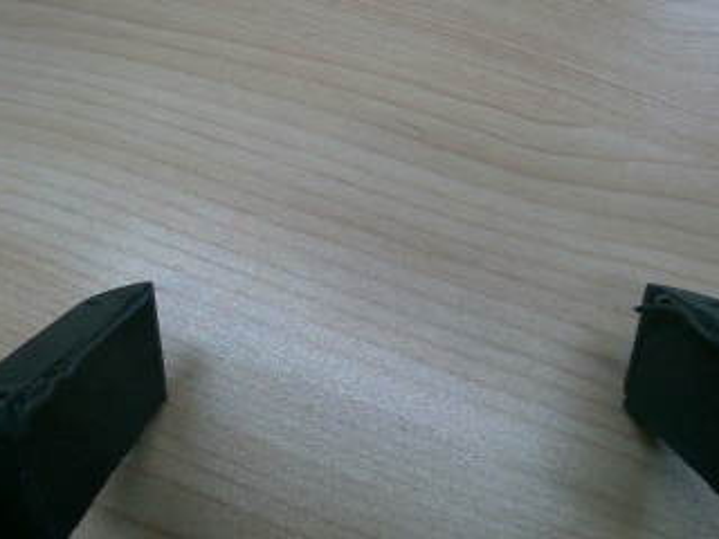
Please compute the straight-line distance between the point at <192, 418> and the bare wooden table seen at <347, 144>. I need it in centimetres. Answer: 7.4 cm
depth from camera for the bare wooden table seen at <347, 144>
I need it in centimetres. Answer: 12.4 cm
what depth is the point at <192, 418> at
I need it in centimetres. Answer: 9.3 cm
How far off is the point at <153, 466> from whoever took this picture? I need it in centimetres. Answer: 9.0 cm
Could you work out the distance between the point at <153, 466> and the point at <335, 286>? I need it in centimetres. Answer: 5.0 cm
